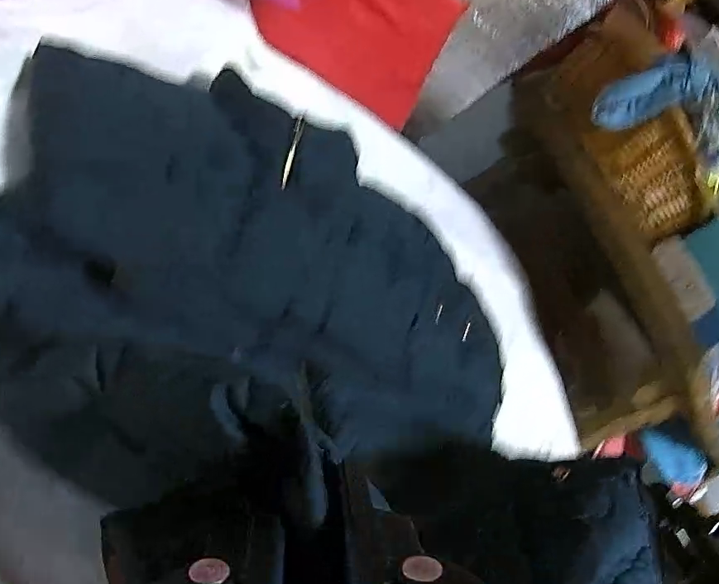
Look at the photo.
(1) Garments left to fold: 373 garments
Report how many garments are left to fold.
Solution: There are 373 garments left to fold.
(2) Range to the dark navy padded jacket at pixel 182,271? A rough figure will do.
Solution: ~30 centimetres
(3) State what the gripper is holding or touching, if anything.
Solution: Apparently the dark navy fabric
(4) Estimate, in the real 3D scene, the distance from the point at pixel 356,7 to the point at 64,55. A rough figure will do.
Solution: ~69 centimetres
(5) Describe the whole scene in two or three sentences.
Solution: A dark navy piece of clothing or fabric is spread over a white surface with a curved edge, with a bright red item beyond it. To the right, a wooden piece of furniture and a woven-looking brown basket sit among assorted colorful items. Dark shapes with two reddish round parts are at the bottom edge.
